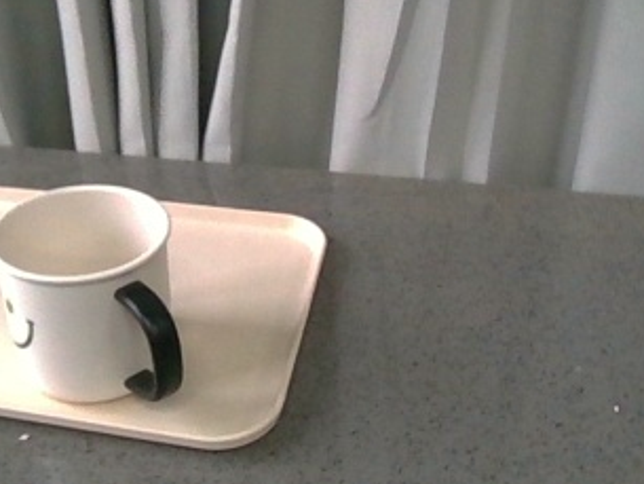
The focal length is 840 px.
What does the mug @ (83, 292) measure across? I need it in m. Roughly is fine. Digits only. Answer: 0.08
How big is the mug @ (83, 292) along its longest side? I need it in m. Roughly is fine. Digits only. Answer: 0.12
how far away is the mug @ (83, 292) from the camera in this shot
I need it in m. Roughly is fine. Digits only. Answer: 0.40
